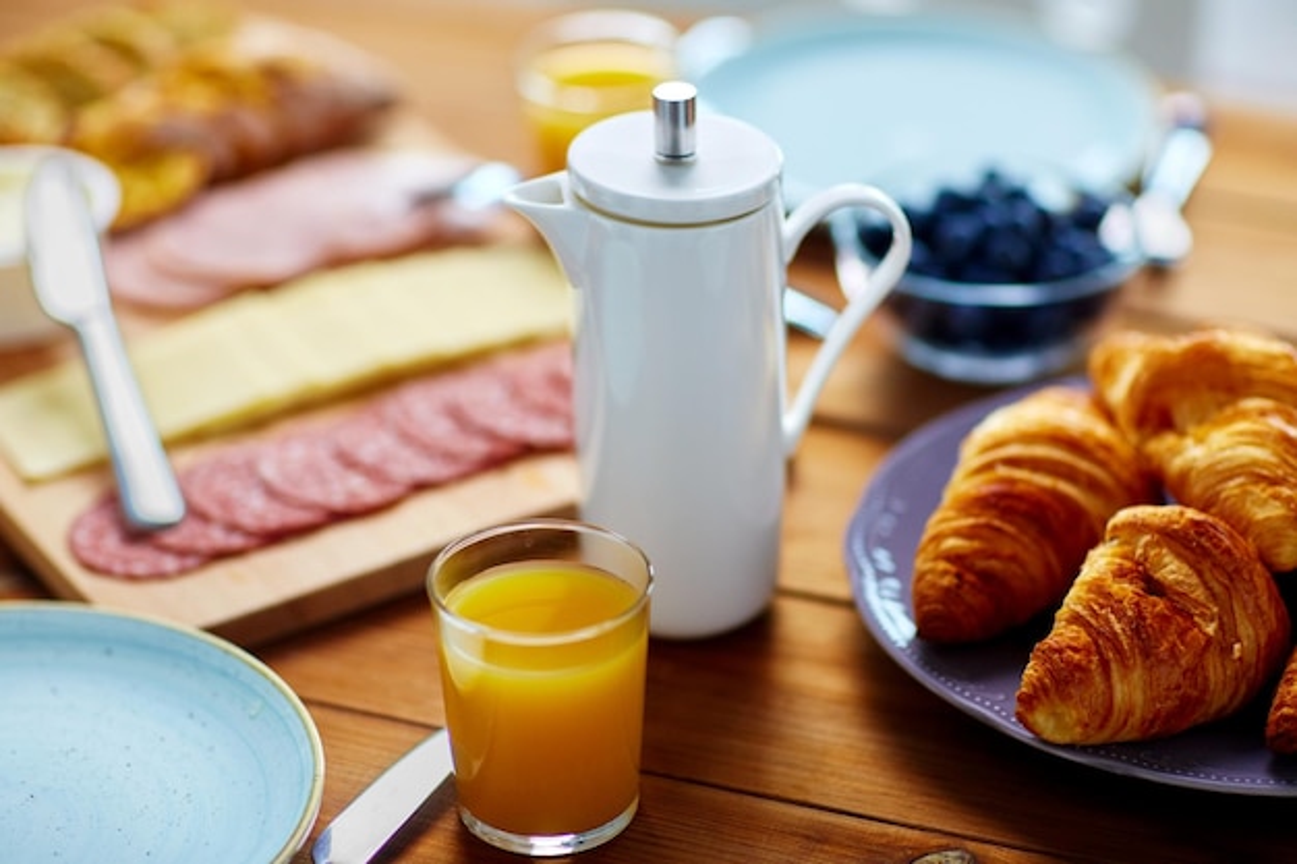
* **distance from the white ceramic coffee pot @ (688, 342) to the butter knife @ (100, 338) (inches):** 11
* **point (560, 560) / the light blue plate @ (929, 100) distance (inches):** 20
* **farther from camera (the glass of orange juice @ (543, 680) vs point (181, 204)):** point (181, 204)
